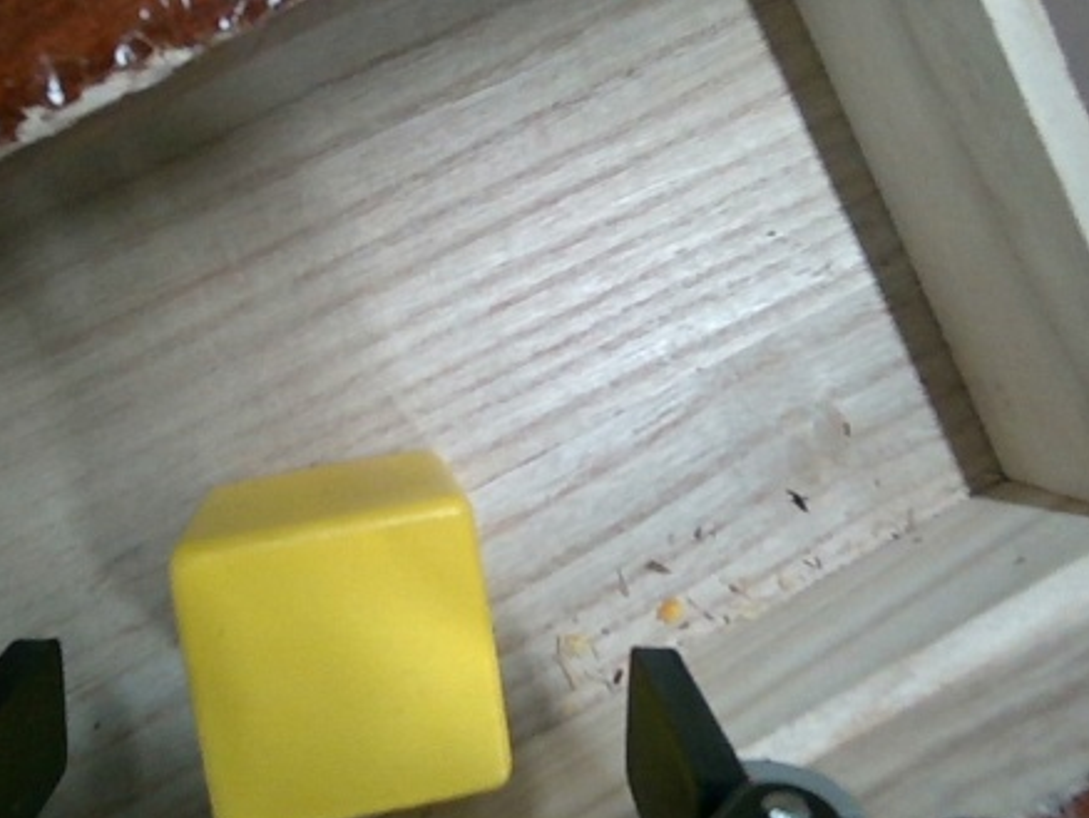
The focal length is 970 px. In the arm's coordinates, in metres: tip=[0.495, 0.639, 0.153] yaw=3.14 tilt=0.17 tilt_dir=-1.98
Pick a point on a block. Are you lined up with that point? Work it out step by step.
Block: pixel (331, 612)
Spot straight below the gripper: (355, 669)
Offset right in the image: about -0.003 m
Offset up in the image: about 0.013 m
Image right, in the arm's axes = (cos(yaw), sin(yaw)) = (cos(3.14), sin(3.14)) = (-1.000, 0.002)
Image up, in the arm's axes = (-sin(yaw), cos(yaw)) = (-0.002, -1.000)
Move = offset right * image right + offset up * image up = -0.003 * (-1.000, 0.002) + 0.013 * (-0.002, -1.000) = (0.003, -0.013) m
New position = tip + move = (0.495, 0.639) + (0.003, -0.013) = (0.498, 0.626) m
Distance to move = sqrt(0.003^2 + (-0.013)^2) = 0.013 m
Lined up (within 0.02 m)? 0.013 < 0.02, so yes
